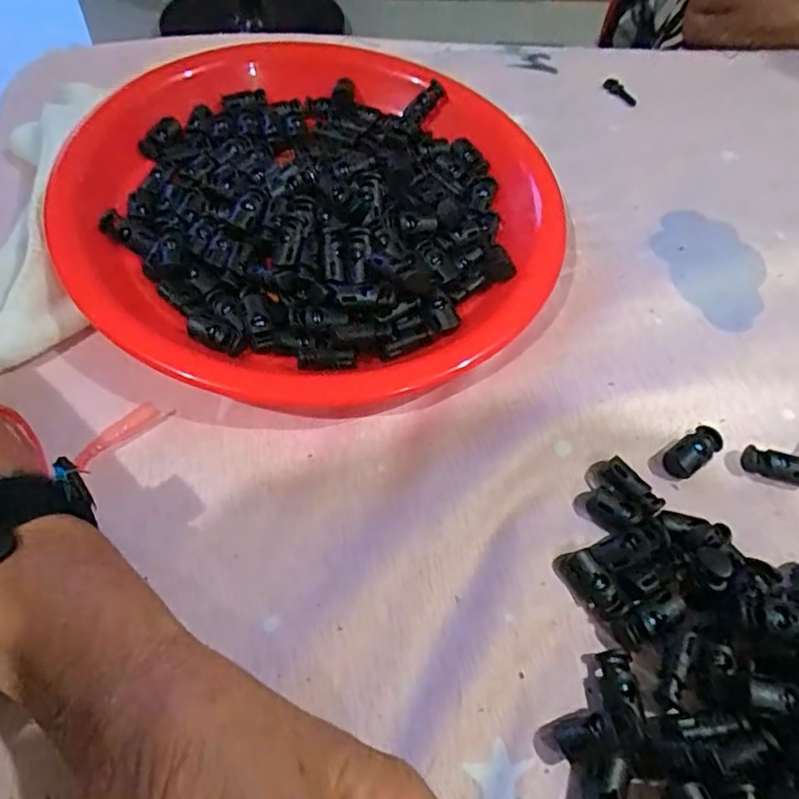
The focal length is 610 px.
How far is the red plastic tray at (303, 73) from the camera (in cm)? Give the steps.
Opposite edges: (44, 226), (565, 226)
Actual span ≈ 28.4 cm
Span in the image = 565 - 44 = 521 px
Depth = focal length · actual span / span in the image = 610 · 28.4 / 521 = 33.3 cm
